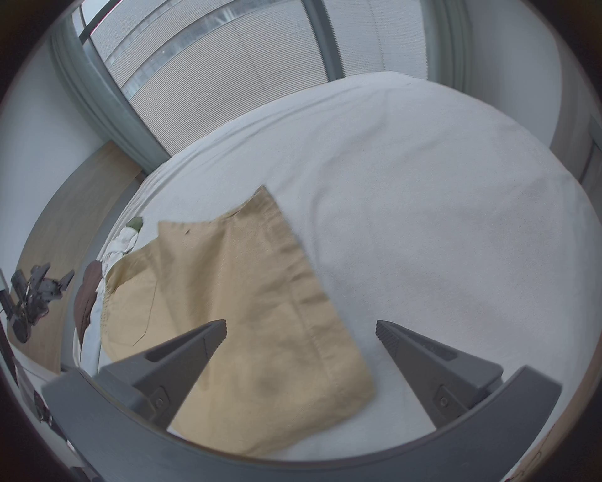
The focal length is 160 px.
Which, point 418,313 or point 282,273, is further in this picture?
point 282,273

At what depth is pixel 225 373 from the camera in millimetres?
116

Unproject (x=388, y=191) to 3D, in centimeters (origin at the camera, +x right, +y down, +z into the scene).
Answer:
(9.7, -5.5, 16.1)

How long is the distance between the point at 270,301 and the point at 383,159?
8.77 inches

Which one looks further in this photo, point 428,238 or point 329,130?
point 329,130

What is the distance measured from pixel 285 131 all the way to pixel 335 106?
0.552ft

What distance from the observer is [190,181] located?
0.399 meters

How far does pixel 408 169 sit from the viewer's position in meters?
0.170

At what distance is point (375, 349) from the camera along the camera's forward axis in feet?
0.312

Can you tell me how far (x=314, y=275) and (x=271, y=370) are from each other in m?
0.088

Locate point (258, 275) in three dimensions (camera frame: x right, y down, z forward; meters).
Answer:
(-0.042, 0.034, 0.159)

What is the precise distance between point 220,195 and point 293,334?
0.271 metres

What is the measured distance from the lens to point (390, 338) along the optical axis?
0.072 metres

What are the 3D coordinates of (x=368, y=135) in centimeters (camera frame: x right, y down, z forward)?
(11.8, -18.3, 23.7)

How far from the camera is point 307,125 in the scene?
338mm

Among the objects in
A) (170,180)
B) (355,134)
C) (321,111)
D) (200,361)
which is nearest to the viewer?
(200,361)

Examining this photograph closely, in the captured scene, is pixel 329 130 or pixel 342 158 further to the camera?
pixel 329 130

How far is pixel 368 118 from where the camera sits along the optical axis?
0.276 metres

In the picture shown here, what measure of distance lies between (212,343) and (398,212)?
0.182 meters

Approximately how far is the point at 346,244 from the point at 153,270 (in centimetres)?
30.3

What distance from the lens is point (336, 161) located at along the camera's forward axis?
0.220 m

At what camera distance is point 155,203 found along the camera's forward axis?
44.7 cm

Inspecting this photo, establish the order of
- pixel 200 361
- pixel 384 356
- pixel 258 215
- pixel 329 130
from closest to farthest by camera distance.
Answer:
1. pixel 200 361
2. pixel 384 356
3. pixel 258 215
4. pixel 329 130
